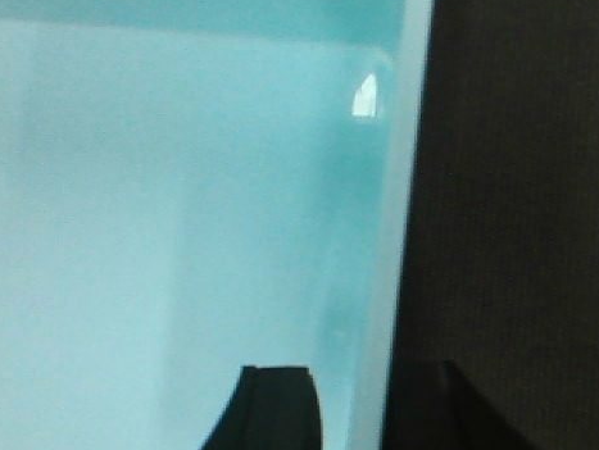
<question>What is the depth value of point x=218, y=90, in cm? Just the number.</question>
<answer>20.3</answer>
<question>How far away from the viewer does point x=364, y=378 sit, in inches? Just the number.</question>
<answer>3.7</answer>
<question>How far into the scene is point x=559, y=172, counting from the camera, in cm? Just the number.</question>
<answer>21.1</answer>
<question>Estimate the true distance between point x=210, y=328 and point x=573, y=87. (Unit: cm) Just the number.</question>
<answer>14.7</answer>
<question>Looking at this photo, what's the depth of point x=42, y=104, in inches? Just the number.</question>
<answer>8.2</answer>
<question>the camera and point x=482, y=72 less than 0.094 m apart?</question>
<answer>no</answer>
